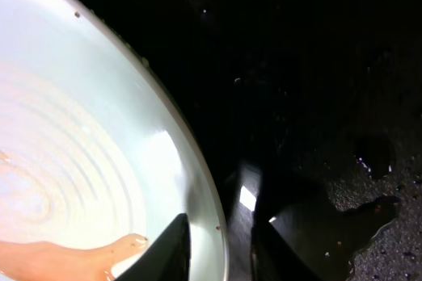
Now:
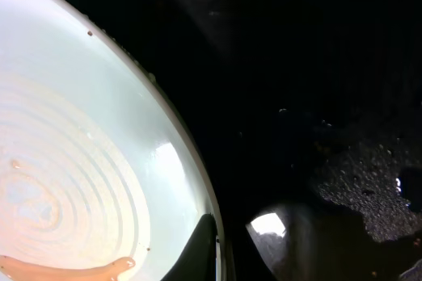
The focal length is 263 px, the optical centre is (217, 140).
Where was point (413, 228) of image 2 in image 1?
[373, 195]
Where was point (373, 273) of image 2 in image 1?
[339, 243]
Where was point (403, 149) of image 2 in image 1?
[358, 116]
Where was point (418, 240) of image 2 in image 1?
[379, 206]
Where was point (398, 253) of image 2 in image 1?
[361, 222]
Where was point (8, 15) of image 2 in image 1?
out of view
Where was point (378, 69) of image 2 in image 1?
[327, 34]
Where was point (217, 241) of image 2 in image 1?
moved
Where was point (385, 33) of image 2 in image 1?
out of view
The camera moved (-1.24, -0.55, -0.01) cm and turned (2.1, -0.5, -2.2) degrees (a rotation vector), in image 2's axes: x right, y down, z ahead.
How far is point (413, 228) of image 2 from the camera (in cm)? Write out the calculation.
In image 1: (373, 195)
Lens distortion: small
With the camera's turn undone = (373, 195) rotated by (-2.1, 0.5, 2.2) degrees = (375, 212)
Disparity in x = 375 - 413 = -38 px
Pixels from centre = 375 - 217 = 158 px
Depth = (focal length * move right - pixels from centre * move ahead) / disparity = (263 * (-1.24) - 158 * (-0.01)) / (-38) = (-326.12 - (-1.58)) / (-38) = -324.54 / (-38) = 8.5 cm
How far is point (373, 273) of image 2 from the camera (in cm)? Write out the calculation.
In image 1: (339, 243)
Lens distortion: small
With the camera's turn undone = (339, 243) rotated by (-2.1, 0.5, 2.2) degrees = (339, 260)
Disparity in x = 339 - 373 = -34 px
Pixels from centre = 339 - 217 = 122 px
Depth = (focal length * move right - pixels from centre * move ahead) / disparity = (263 * (-1.24) - 122 * (-0.01)) / (-34) = (-326.12 - (-1.22)) / (-34) = -324.9 / (-34) = 9.6 cm
